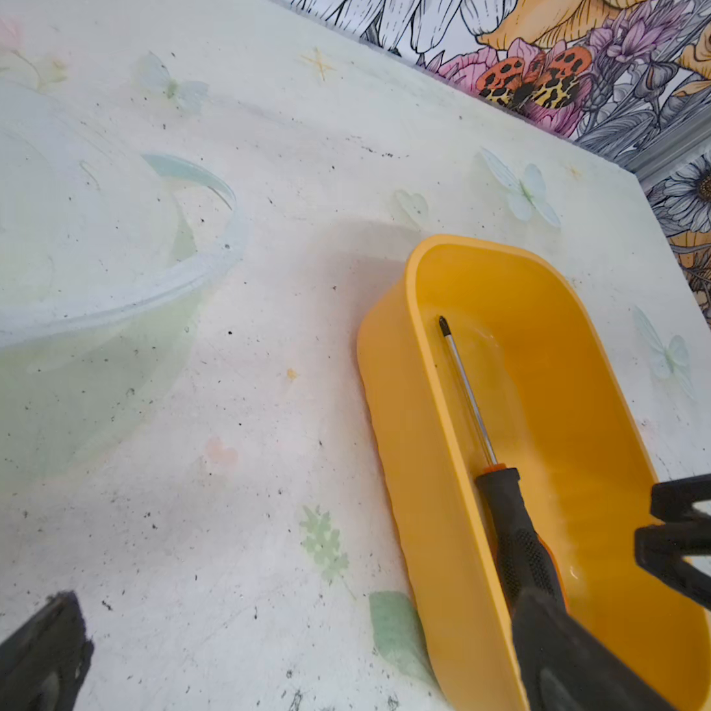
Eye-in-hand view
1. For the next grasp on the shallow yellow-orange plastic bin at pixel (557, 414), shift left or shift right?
Right.
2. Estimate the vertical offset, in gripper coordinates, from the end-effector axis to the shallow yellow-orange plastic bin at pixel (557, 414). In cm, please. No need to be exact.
7cm down.
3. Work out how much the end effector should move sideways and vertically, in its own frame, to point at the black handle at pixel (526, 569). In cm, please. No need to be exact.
12cm right, 11cm down.
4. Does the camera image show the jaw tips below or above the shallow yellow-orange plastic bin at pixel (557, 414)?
Below.
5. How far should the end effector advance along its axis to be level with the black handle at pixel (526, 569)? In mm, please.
109mm.
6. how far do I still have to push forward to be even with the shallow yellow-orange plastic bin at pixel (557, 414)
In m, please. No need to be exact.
0.20m.
